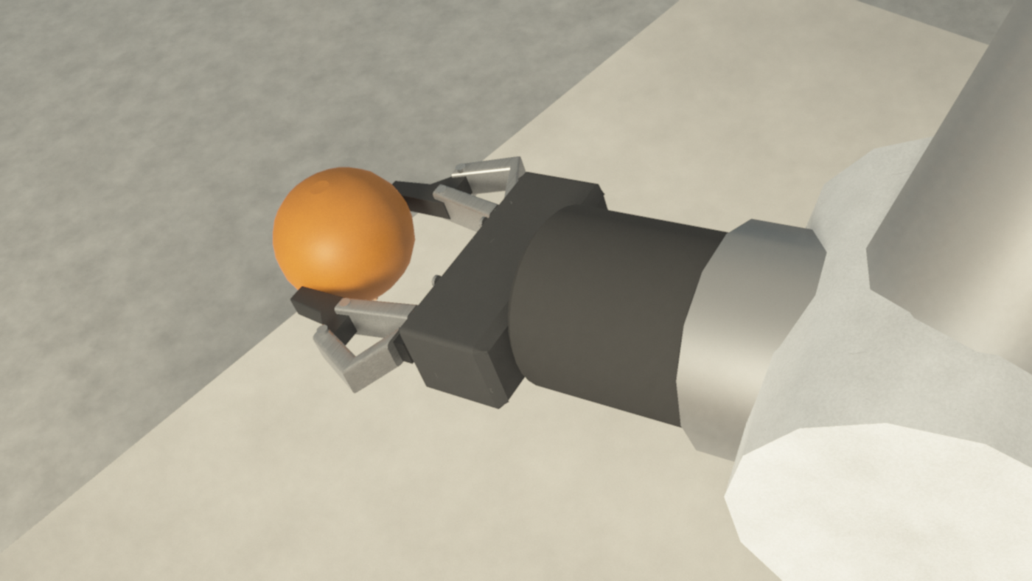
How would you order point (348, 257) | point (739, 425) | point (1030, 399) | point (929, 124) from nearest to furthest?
point (1030, 399) < point (739, 425) < point (348, 257) < point (929, 124)

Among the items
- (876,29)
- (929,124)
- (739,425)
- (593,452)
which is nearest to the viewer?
(739,425)

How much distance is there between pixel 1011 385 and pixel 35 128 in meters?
2.64

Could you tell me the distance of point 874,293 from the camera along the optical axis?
1.110ft

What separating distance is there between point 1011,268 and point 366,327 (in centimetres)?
25.1

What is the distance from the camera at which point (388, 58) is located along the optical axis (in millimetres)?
2633

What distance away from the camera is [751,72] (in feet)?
3.28

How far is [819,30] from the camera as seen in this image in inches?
40.44

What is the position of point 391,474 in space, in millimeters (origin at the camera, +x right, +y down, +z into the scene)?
(-81, 119, 771)

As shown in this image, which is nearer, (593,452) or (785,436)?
(785,436)

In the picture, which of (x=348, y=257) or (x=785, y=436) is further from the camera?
(x=348, y=257)

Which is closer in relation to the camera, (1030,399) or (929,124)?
(1030,399)

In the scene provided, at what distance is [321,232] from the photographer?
0.48 meters

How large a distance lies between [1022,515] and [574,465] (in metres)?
0.46

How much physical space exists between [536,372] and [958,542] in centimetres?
15.7

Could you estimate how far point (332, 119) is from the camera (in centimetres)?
251.0

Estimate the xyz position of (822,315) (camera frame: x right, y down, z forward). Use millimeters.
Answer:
(89, 7, 346)

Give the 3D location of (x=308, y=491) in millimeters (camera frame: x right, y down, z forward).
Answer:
(-134, 130, 771)

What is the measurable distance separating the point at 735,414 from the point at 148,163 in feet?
7.55

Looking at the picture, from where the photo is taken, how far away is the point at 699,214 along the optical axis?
89.4 centimetres

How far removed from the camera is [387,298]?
879 mm

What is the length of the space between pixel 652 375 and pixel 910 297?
0.312 feet

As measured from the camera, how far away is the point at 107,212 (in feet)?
7.88
